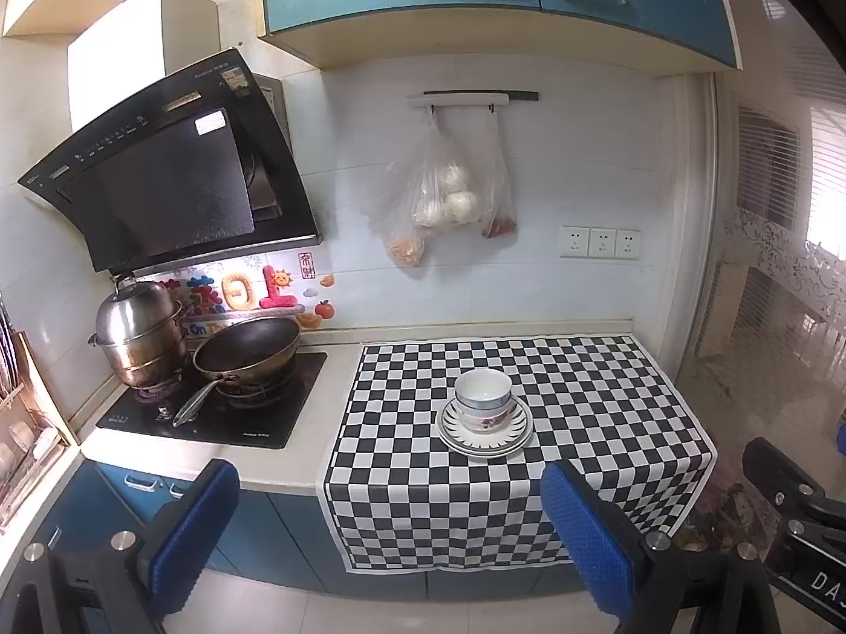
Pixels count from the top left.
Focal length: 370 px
**Question:** teleop here, will the bowl at <484, 388> fit between the pads at 20 cm open?
a: No b: Yes
**Answer:** b

**Question:** Using depth, how far is the plate at <457, 437> from the bowl at <484, 388>?
a: 11.8 cm b: 25.5 cm
**Answer:** a

